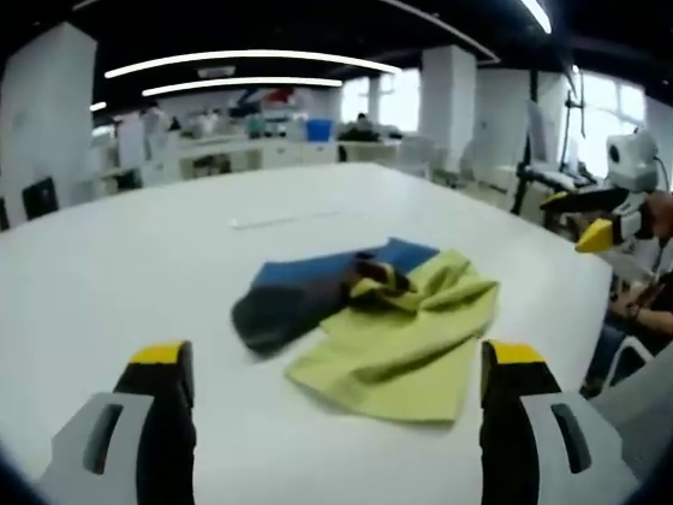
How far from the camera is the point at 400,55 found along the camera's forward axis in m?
4.110

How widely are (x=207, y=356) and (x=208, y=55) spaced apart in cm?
534.3

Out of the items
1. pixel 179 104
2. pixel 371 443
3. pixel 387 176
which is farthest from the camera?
pixel 179 104

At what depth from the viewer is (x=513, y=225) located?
1.834 feet

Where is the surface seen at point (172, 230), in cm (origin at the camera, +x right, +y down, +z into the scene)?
(-35.5, -4.3, 47.1)

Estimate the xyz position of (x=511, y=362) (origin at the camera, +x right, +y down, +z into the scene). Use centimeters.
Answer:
(7.0, 4.5, 7.8)

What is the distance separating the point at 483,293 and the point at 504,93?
200.11 inches

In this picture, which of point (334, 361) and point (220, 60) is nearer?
point (334, 361)

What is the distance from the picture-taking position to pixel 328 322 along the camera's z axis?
0.888 feet

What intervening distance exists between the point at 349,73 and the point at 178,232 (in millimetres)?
6905

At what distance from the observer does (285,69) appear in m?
5.067

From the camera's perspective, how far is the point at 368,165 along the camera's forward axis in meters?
1.185

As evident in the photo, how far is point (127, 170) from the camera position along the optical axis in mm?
1625

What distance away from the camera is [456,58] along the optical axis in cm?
304.0

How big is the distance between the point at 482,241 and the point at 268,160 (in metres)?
2.163

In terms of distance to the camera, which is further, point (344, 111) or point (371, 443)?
point (344, 111)

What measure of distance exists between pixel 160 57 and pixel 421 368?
550.9 cm

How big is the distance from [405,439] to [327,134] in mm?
2752

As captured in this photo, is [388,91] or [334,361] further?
[388,91]

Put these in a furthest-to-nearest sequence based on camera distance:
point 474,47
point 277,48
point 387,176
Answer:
point 277,48, point 474,47, point 387,176

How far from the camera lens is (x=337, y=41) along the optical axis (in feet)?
12.163

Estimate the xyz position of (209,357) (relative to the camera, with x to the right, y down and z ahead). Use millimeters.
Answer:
(-124, 106, 216)

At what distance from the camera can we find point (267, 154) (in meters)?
2.198
